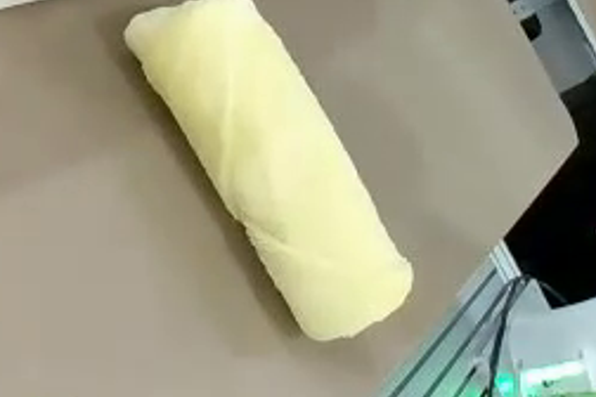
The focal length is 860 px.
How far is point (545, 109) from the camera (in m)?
1.06
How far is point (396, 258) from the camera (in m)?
0.51
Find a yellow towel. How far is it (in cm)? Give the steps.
Pixel: (254, 124)
Edge pixels: (181, 6), (375, 320)
Size in the image = sqrt((375 - 181)**2 + (320 - 6)**2) = 369 px
Real size ~ 21.1 cm
Depth = focal length * real size / size in the image = 860 * 21.1 / 369 = 49.2 cm
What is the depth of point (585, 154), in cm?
196.2
